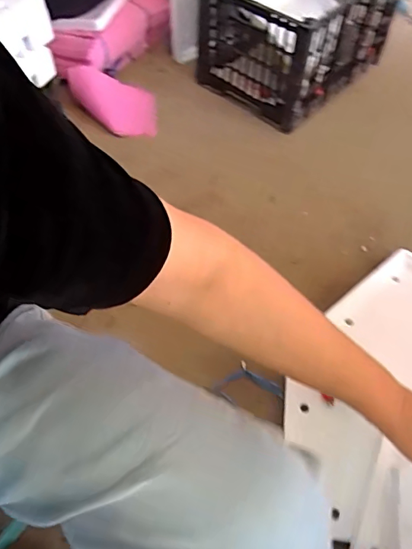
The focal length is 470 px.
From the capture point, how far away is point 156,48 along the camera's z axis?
1388 mm

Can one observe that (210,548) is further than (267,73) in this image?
No

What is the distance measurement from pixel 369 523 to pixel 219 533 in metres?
0.508

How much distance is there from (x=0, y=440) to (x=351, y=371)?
29.3 cm

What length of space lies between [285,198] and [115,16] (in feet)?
2.502

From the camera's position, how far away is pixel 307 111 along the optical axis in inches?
48.77

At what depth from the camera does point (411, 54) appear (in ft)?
4.981

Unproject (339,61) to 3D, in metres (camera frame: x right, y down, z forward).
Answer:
(0.347, -0.553, 1.200)

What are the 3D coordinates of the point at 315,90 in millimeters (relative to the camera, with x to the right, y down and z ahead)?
(288, -482, 1218)

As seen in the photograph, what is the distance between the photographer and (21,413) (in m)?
0.376

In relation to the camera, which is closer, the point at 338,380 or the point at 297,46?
the point at 338,380

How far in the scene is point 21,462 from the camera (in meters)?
0.388

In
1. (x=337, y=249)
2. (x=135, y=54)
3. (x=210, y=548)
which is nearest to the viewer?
(x=210, y=548)

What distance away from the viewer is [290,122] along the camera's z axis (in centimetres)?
121.0

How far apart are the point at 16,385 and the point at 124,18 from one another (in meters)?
1.273

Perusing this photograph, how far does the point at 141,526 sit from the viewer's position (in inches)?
12.64

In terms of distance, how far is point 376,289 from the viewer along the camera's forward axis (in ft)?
3.046

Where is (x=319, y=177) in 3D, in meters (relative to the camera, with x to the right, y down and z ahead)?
(0.280, -0.239, 1.153)

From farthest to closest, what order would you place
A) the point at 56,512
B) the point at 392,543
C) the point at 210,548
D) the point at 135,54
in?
the point at 135,54 → the point at 392,543 → the point at 56,512 → the point at 210,548

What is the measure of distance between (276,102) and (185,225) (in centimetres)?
100.0

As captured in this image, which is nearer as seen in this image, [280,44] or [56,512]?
[56,512]

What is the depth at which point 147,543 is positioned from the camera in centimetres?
32.4

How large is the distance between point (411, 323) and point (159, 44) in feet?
3.490
